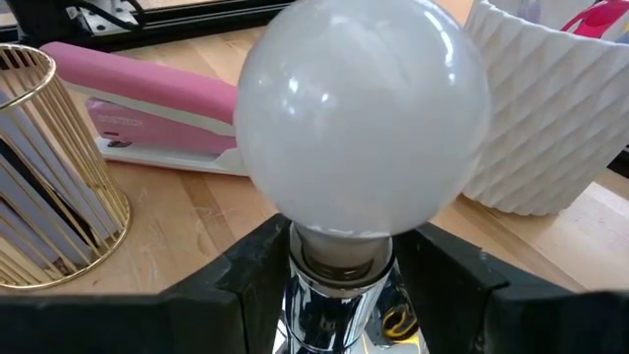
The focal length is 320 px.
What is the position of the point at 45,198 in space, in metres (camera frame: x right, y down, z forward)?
(-0.130, 0.011, 0.152)

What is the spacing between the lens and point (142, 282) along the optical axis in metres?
0.17

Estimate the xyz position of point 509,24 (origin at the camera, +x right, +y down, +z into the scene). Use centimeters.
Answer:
(10.1, -7.9, 16.5)

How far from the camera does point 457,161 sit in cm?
6.3

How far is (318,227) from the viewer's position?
0.221ft

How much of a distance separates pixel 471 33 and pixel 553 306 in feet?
0.62

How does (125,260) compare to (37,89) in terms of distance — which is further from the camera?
(125,260)

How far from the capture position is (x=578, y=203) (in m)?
0.24

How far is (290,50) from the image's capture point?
0.06m

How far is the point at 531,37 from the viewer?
6.19 inches

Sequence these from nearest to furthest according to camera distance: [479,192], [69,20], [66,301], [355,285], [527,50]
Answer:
[66,301] → [355,285] → [527,50] → [479,192] → [69,20]

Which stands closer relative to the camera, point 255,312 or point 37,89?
point 255,312

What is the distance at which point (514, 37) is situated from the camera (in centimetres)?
16.3

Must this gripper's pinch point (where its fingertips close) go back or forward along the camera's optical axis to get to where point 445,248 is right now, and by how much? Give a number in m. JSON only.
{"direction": "back", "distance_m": 0.034}

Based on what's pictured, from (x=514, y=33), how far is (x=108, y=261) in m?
0.26

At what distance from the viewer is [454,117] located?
5.9 cm

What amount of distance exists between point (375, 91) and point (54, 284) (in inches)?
7.95

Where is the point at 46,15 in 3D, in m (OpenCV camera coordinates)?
(-0.278, -0.164, 0.325)

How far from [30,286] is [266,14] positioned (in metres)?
0.41

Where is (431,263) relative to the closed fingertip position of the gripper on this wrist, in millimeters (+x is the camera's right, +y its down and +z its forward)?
(19, 4, -30)

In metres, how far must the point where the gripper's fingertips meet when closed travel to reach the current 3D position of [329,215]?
0.05

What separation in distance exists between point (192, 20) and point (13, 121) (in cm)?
33.7

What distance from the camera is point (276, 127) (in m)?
0.06

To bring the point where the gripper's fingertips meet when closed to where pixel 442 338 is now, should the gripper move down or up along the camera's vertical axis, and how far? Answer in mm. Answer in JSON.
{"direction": "down", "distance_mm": 21}

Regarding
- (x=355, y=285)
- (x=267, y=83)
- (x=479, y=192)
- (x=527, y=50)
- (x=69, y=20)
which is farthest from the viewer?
(x=69, y=20)

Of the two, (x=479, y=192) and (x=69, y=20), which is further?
(x=69, y=20)

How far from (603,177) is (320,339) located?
289 millimetres
